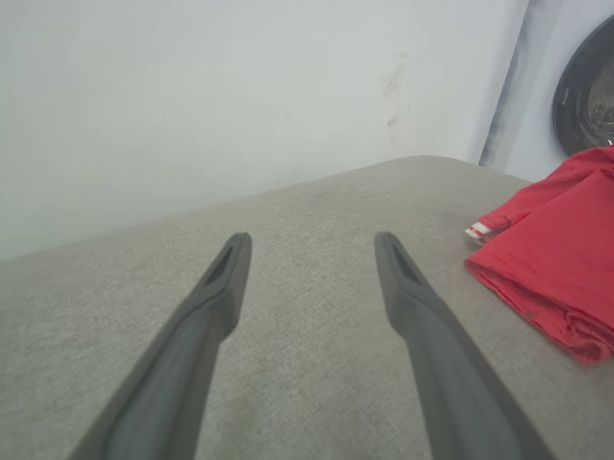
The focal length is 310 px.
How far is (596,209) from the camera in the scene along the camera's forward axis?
0.245 m

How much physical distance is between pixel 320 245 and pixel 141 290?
0.498 ft

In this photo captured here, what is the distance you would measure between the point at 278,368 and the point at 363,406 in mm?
52

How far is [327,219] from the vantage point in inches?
13.59

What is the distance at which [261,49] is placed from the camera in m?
0.508

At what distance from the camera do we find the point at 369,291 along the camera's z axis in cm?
24.3

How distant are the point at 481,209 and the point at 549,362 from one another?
22.6 centimetres

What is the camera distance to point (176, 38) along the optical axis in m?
0.436

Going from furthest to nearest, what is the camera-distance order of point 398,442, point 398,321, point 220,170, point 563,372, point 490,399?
1. point 220,170
2. point 563,372
3. point 398,442
4. point 398,321
5. point 490,399

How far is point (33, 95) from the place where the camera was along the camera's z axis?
14.96 inches

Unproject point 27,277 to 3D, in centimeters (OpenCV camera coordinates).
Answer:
(-23.0, 3.9, 26.1)

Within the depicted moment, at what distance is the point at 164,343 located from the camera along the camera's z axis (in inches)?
2.67

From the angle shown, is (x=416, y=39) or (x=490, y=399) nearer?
(x=490, y=399)

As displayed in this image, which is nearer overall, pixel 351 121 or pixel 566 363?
pixel 566 363

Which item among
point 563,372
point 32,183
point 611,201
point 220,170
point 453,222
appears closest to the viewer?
point 563,372

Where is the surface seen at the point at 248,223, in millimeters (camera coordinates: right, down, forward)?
(-62, -8, 338)

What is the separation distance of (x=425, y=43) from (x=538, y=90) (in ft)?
1.761

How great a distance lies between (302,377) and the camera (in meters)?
0.182

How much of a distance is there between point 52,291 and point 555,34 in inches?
51.43

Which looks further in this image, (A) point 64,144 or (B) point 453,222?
(A) point 64,144

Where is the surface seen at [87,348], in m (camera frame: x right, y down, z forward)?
(-0.134, 0.073, 0.196)

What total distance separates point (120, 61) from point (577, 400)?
1.905ft

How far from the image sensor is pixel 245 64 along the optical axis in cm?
50.4
